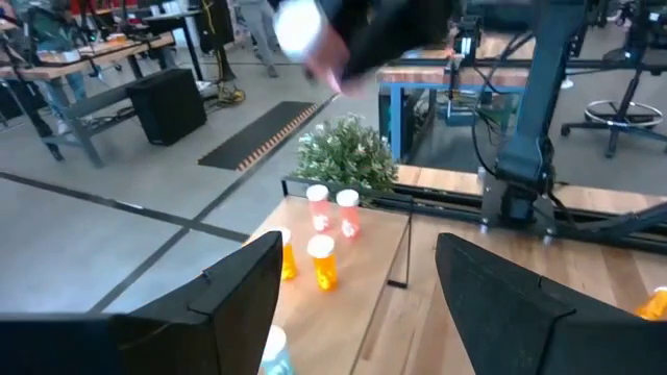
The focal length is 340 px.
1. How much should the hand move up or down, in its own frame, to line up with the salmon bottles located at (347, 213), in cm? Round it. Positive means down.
12
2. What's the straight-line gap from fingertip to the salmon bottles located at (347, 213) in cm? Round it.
32
